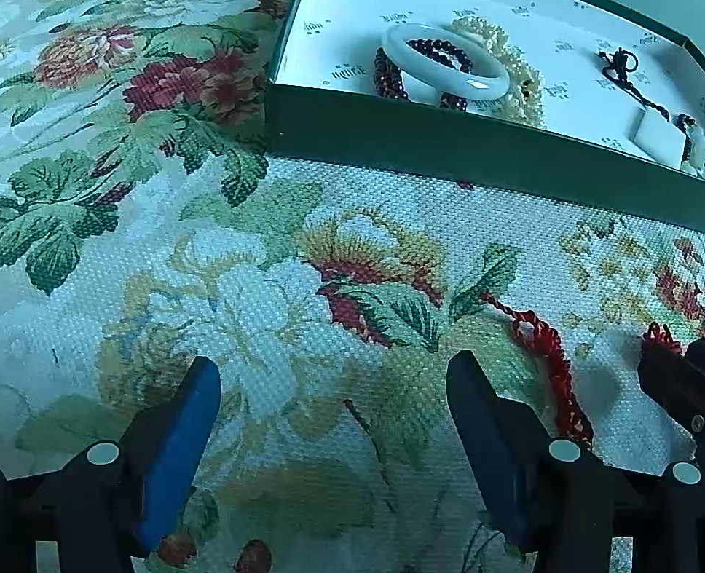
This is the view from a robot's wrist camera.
[INFO] lens-to-spot at x=319, y=459 distance: 5 in.
[INFO] the spot at x=416, y=40 rearward offset from the spot at x=282, y=459: 3 in.
[INFO] the spot at x=41, y=44/the spot at x=307, y=436 closer to camera: The spot at x=307, y=436.
[INFO] depth at the spot at x=203, y=313: 5 in.
[INFO] Euclidean distance the spot at x=41, y=44 to the spot at x=319, y=459: 11 in.
[INFO] the spot at x=278, y=290 depth value: 6 in.
